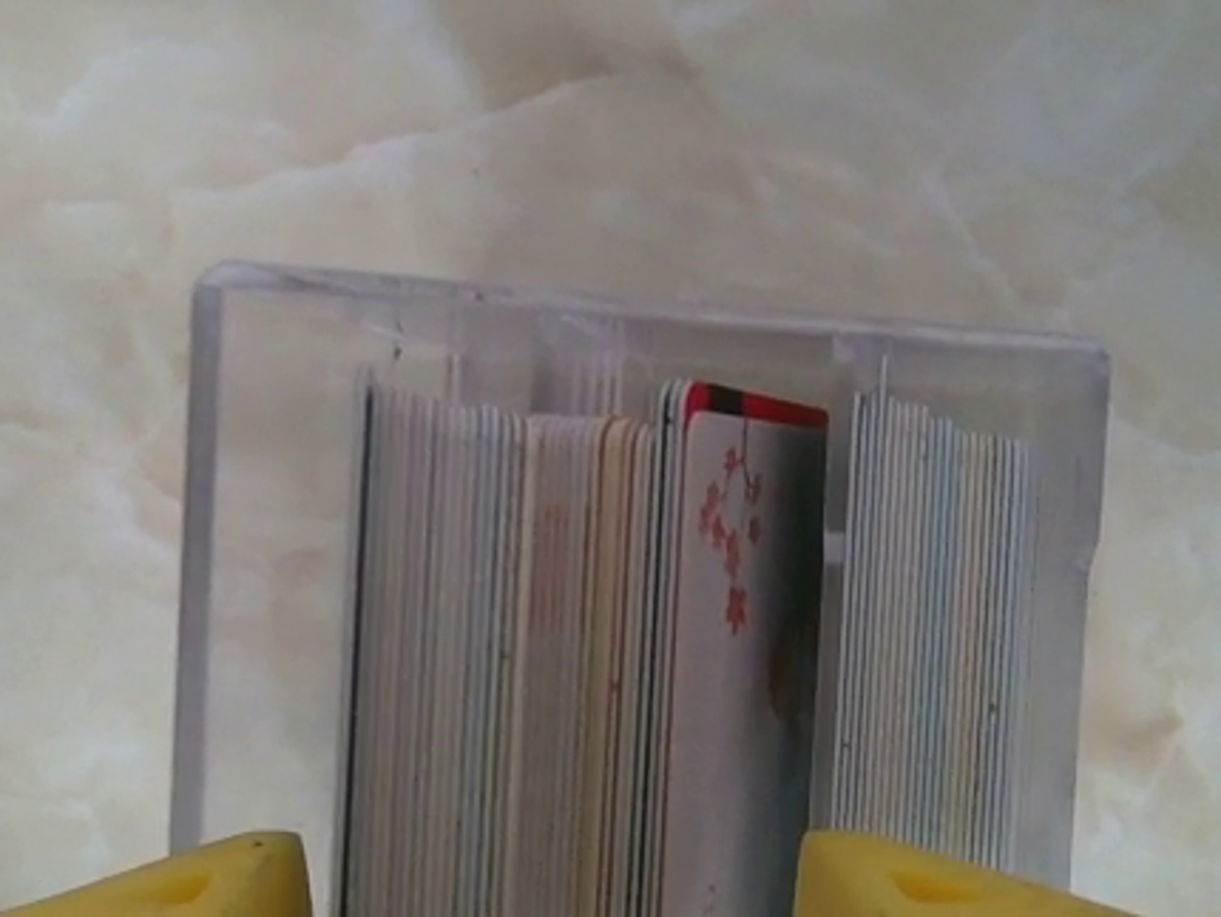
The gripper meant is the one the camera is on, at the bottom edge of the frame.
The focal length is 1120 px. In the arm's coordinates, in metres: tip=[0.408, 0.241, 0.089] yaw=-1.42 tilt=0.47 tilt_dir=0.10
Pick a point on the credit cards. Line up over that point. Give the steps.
Credit cards: at (492, 708)
Spot straight below the gripper: (555, 881)
Offset right in the image ~ -0.006 m
Offset up in the image ~ 0.014 m
Image right, in the arm's axes = (cos(yaw), sin(yaw)) = (cos(-1.42), sin(-1.42)) = (0.150, -0.989)
Image up, in the arm's axes = (-sin(yaw), cos(yaw)) = (0.989, 0.150)
Move = offset right * image right + offset up * image up = -0.006 * (0.150, -0.989) + 0.014 * (0.989, 0.150) = (0.013, 0.008) m
New position = tip + move = (0.408, 0.241) + (0.013, 0.008) = (0.421, 0.249) m
Distance to move = sqrt(0.013**2 + 0.008**2) = 0.015 m
Lined up before moving (within 0.02 m)? 0.015 < 0.02, so yes
